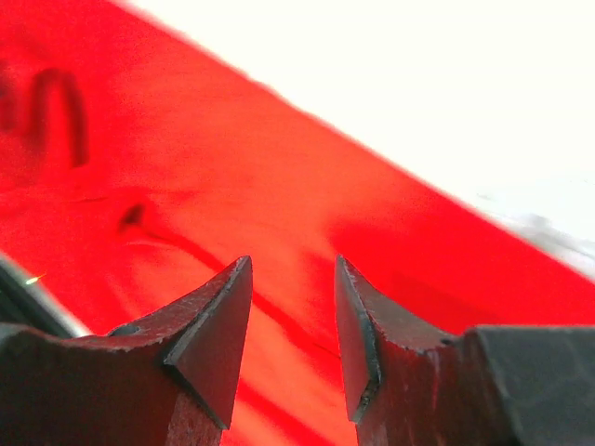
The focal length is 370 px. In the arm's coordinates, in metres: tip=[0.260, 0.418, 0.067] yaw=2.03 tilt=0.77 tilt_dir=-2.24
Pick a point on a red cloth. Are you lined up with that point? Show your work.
Red cloth: at (234, 174)
Where the gripper would land if lowered straight down: (330, 240)
Error right in the image ~ -0.056 m
Error up in the image ~ 0.033 m
Image right, in the arm's axes = (cos(yaw), sin(yaw)) = (cos(2.03), sin(2.03)) = (-0.443, 0.896)
Image up, in the arm's axes = (-sin(yaw), cos(yaw)) = (-0.896, -0.443)
Move = error right * image right + error up * image up = -0.056 * (-0.443, 0.896) + 0.033 * (-0.896, -0.443) = (-0.005, -0.065) m
Goal = tip + move = (0.260, 0.418) + (-0.005, -0.065) = (0.255, 0.353) m
Distance to move = sqrt((-0.005)**2 + (-0.065)**2) = 0.065 m
Lined up (within 0.02 m)? 0.065 >= 0.02, so no
